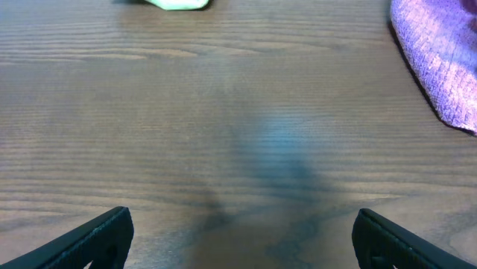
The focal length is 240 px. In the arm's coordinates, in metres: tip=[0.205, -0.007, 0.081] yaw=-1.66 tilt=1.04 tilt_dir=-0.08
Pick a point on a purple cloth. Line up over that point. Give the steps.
Purple cloth: at (440, 60)
Going straight down, the gripper lands at: (240, 254)
Offset right in the image ≈ 0.210 m
Offset up in the image ≈ 0.182 m
Image right, in the arm's axes = (cos(yaw), sin(yaw)) = (cos(-1.66), sin(-1.66)) = (-0.089, -0.996)
Image up, in the arm's axes = (-sin(yaw), cos(yaw)) = (0.996, -0.089)
Move = offset right × image right + offset up × image up = 0.210 × (-0.089, -0.996) + 0.182 × (0.996, -0.089) = (0.163, -0.225) m
Target = tip + move = (0.205, -0.007) + (0.163, -0.225) = (0.368, -0.232) m
Distance to move = √(0.163² + (-0.225)²) = 0.278 m
Already lined up (within 0.02 m)? 0.278 ≥ 0.02, so no
